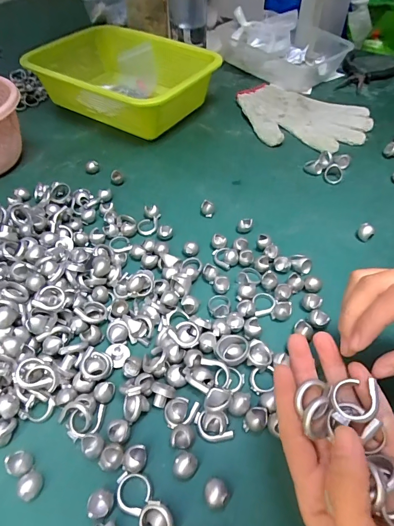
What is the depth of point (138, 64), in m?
0.544
